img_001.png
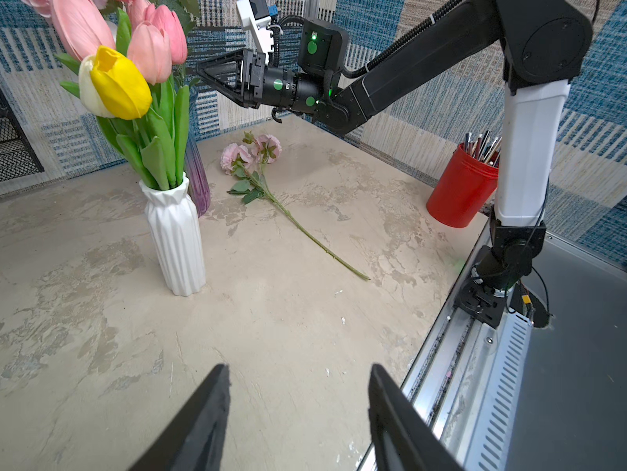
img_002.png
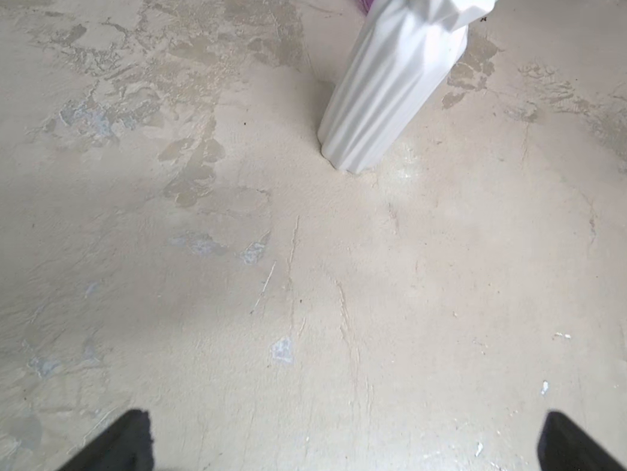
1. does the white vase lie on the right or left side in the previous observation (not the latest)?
left
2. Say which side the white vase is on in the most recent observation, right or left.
right
